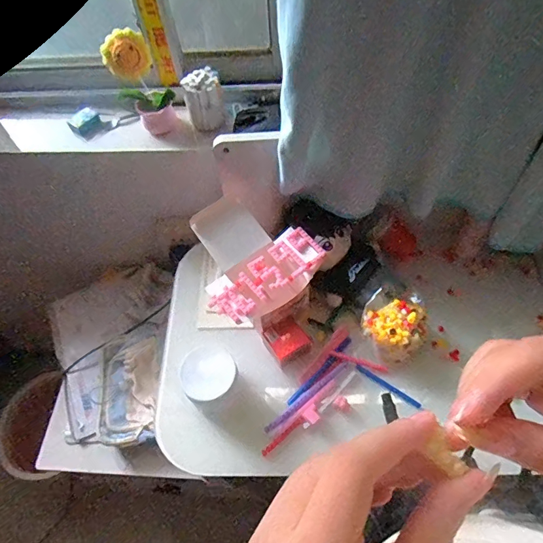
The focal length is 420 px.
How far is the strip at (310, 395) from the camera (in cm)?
59.7
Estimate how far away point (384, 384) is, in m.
0.59
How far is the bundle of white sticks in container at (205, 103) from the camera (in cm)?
64.5
